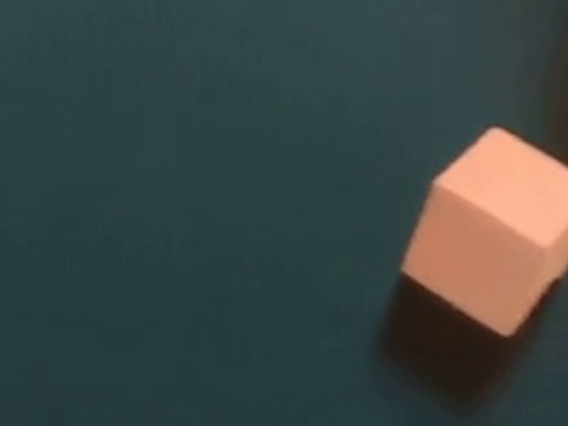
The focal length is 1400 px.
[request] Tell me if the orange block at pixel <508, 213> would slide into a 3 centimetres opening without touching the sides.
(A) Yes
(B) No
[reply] (B) No
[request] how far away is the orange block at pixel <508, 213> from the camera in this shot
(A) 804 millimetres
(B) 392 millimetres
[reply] (B) 392 millimetres
